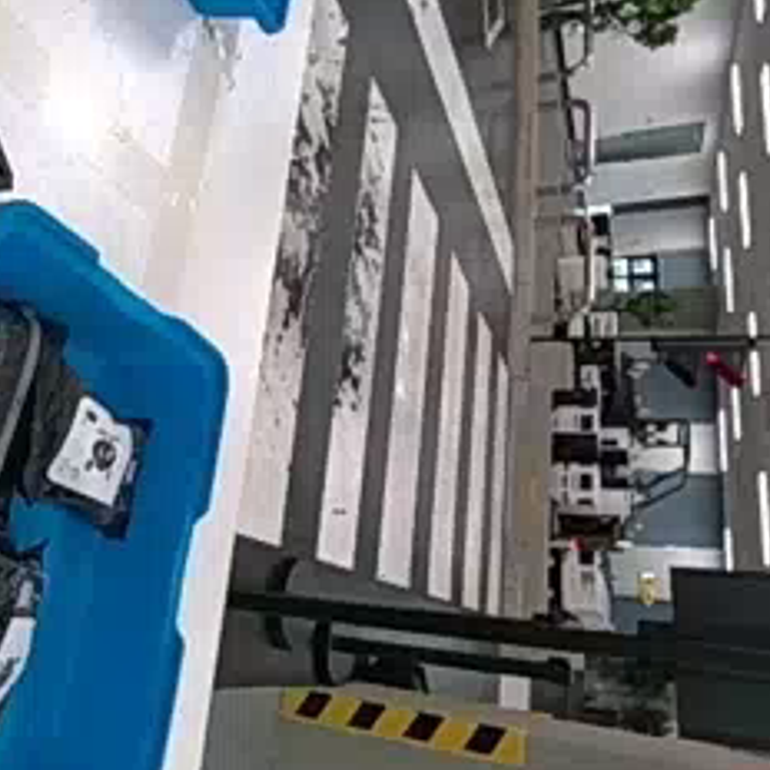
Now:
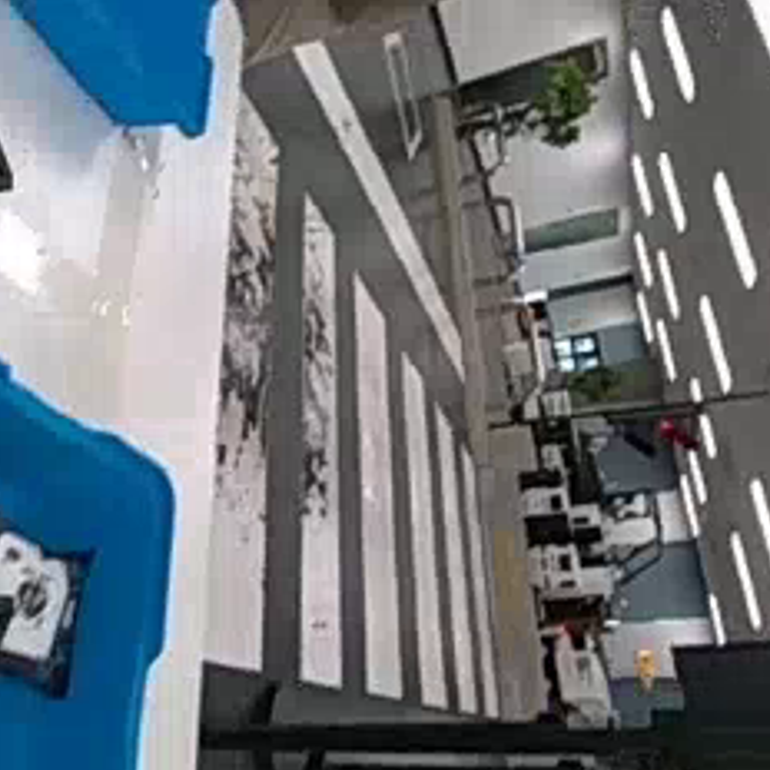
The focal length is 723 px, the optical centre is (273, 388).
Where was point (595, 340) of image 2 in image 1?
[655, 262]
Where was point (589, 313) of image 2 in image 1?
[653, 233]
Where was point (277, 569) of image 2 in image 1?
[304, 455]
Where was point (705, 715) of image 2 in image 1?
[689, 629]
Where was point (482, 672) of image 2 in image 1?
[489, 572]
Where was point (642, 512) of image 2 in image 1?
[672, 441]
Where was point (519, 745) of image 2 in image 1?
[511, 637]
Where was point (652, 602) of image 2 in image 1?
[667, 528]
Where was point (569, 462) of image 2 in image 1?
[607, 385]
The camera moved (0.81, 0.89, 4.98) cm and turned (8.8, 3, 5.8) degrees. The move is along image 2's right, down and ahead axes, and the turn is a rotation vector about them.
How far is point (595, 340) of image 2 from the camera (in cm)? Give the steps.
Match in image 1: (655, 262)
Lens distortion: small
Without the rotation = (655, 262) rotated by (-8.8, -3, -5.8) degrees = (593, 342)
Disparity in x = 593 - 595 = -2 px, too small to triangulate
Depth by eye ≈ 1016.7 cm
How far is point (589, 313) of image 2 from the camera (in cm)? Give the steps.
Match in image 1: (653, 233)
Lens distortion: small
Without the rotation = (653, 233) rotated by (-8.8, -3, -5.8) degrees = (586, 315)
Disparity in x = 586 - 589 = -3 px, too small to triangulate
Depth by eye ≈ 1002.2 cm
